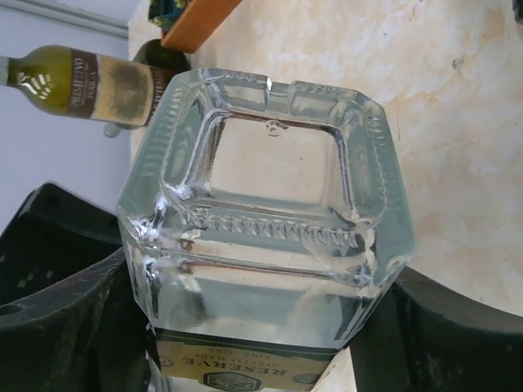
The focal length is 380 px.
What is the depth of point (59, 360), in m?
0.063
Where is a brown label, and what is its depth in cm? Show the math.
Pixel: (85, 72)
Opposite edges: (82, 117), (86, 52)
Apparent size = sqrt((86 - 82)**2 + (117 - 52)**2) = 65 px
Actual size ~ 6.8 cm
Depth = focal length * actual size / apparent size = 380 * 6.8 / 65 = 39.8 cm
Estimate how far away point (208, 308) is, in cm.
8.5
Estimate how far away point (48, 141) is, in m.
0.728
